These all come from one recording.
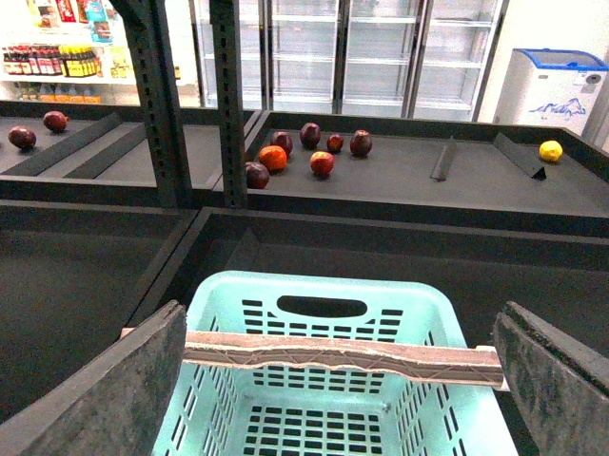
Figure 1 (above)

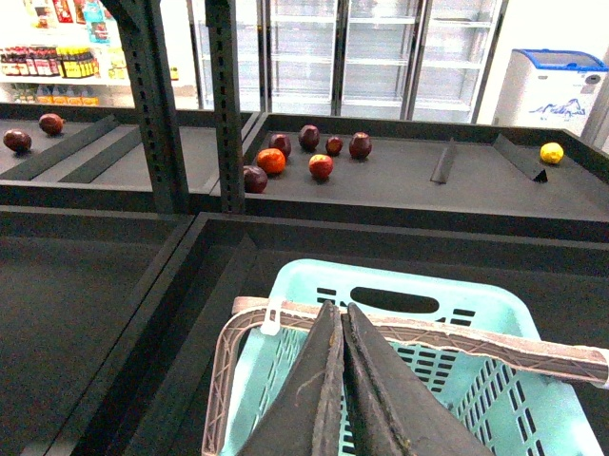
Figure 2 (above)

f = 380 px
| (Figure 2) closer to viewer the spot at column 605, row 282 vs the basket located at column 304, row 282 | basket located at column 304, row 282 |
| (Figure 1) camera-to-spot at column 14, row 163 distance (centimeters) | 124 |
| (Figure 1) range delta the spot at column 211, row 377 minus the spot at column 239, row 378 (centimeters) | -9 |
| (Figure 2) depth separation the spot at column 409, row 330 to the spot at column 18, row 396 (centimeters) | 29 |
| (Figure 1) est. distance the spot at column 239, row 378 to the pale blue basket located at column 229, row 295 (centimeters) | 13 |
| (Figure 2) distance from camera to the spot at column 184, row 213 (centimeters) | 91 |
